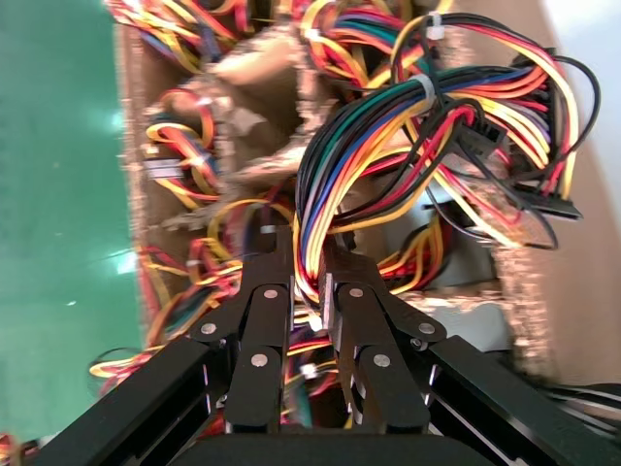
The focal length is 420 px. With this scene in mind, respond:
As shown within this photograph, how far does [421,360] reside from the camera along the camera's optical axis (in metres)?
0.11

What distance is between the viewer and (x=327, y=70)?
0.26m

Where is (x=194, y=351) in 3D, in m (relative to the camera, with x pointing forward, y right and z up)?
(0.100, -0.028, -0.029)

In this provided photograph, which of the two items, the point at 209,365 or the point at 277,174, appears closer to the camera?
the point at 209,365

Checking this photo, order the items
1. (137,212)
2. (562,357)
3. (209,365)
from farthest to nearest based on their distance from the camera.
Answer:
(137,212), (562,357), (209,365)

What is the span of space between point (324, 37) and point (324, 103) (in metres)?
0.04

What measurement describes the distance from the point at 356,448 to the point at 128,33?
0.40m

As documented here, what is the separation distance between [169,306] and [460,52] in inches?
9.62

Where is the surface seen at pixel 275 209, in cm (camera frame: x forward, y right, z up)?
(29.7, -2.5, 1.7)

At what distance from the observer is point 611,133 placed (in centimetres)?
38.3

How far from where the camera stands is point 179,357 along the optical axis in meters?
0.10

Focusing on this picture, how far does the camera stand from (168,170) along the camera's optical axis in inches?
11.55

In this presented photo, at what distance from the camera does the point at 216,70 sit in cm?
31.1

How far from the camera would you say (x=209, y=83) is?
31.3 cm

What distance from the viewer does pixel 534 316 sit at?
7.20 inches

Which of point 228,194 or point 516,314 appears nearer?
point 516,314

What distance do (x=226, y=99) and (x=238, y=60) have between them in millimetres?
29

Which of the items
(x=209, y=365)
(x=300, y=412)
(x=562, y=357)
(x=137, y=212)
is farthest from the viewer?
(x=137, y=212)

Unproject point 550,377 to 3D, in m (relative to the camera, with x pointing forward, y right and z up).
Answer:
(0.181, 0.100, -0.060)

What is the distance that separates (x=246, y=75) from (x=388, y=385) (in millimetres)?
276

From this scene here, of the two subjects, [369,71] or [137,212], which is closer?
[369,71]

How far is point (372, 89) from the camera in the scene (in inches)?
8.85

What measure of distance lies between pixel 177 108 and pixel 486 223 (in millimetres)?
244
